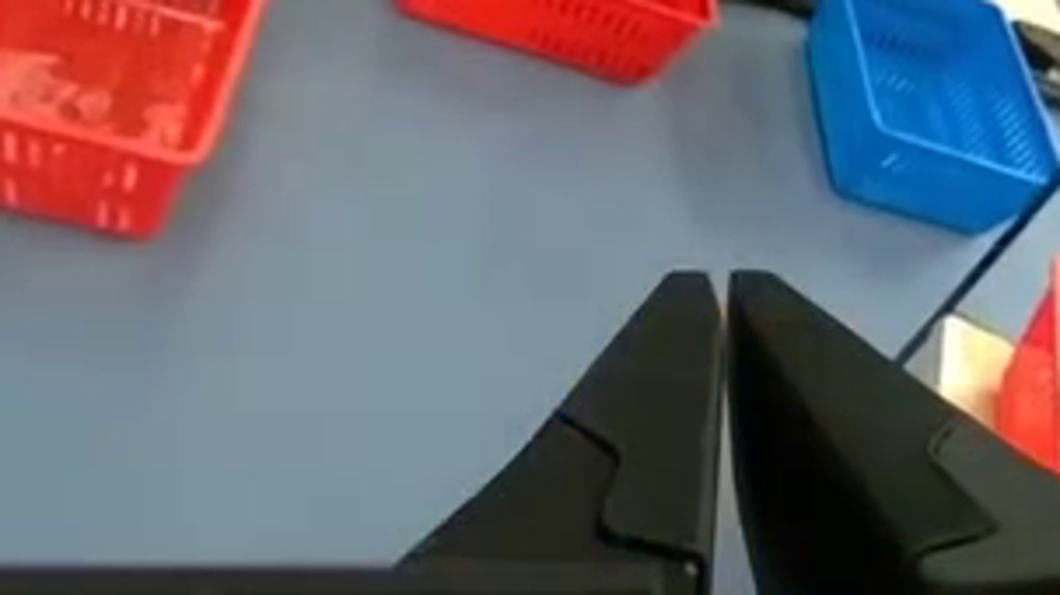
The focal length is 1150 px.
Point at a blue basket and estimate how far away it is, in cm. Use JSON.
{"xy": [928, 99], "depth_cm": 64.9}
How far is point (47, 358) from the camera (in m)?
0.348
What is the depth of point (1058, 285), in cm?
39.8
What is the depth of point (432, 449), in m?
0.378
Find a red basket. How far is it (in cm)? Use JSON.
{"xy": [33, 43], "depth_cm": 42.8}
